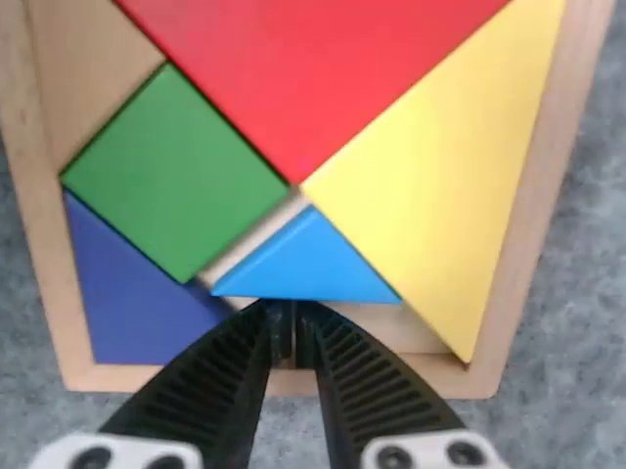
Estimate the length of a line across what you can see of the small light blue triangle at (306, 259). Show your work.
True span: about 2.4 cm
Endpoints: (305, 298), (309, 204)
Span in pixels = sqrt((309 - 305)^2 + (298 - 204)^2) = 94 px
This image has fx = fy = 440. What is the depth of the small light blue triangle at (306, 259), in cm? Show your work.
Distance = focal length * true span / span in pixels = 440 * 2.4 / 94 = 11.2 cm
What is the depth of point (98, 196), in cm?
10.0
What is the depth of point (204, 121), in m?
0.095
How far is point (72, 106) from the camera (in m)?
0.094
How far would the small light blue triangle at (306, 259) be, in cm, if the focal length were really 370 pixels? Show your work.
Distance = focal length * true span / span in pixels = 370 * 2.4 / 94 = 9.4 cm
